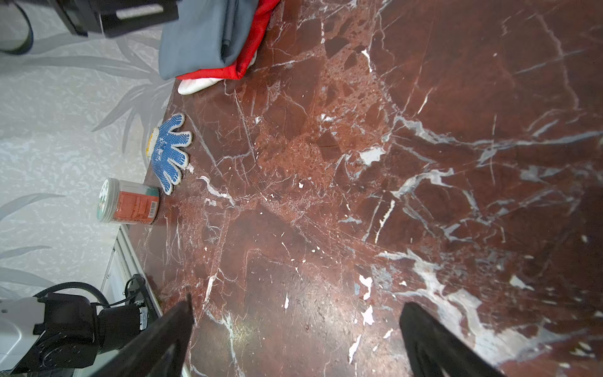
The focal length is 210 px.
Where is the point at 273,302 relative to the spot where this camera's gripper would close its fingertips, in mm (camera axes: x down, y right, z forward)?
(63, -21, 133)

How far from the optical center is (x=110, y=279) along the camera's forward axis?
0.57 metres

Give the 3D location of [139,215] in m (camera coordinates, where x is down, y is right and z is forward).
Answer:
(0.049, -0.317, 0.436)

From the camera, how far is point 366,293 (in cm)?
17.2

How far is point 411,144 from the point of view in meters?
0.17

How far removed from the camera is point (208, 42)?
28.8 cm

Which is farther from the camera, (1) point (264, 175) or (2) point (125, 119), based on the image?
(2) point (125, 119)

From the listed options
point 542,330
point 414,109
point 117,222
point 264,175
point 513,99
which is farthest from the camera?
point 117,222

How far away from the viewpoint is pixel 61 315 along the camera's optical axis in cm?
29.9

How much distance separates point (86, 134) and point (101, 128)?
0.107ft

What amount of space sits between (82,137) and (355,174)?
0.64m

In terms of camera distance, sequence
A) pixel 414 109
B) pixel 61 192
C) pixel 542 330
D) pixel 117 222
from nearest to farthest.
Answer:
pixel 542 330 < pixel 414 109 < pixel 117 222 < pixel 61 192

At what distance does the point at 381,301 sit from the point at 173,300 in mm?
344

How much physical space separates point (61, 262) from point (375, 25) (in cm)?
81.9

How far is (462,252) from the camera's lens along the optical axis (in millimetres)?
139

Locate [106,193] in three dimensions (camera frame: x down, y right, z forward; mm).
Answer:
(6, -356, 403)

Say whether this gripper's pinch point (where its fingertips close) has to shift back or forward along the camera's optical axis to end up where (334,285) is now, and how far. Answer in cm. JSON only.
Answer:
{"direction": "forward", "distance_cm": 9.5}

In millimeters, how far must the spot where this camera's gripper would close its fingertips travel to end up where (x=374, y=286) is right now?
101

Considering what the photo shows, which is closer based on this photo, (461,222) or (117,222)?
(461,222)

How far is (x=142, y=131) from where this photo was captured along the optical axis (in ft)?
1.89

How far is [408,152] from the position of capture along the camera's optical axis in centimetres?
16.9

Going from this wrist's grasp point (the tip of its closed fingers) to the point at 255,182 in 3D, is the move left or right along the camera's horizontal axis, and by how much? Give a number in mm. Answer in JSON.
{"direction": "left", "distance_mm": 49}

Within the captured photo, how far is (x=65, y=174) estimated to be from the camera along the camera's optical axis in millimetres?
499

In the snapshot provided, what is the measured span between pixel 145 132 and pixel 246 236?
1.667 feet

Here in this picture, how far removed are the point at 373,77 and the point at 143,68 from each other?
0.60 m

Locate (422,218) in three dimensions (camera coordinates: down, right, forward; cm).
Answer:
(2.0, 9.5, 15.6)

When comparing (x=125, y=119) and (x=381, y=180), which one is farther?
(x=125, y=119)
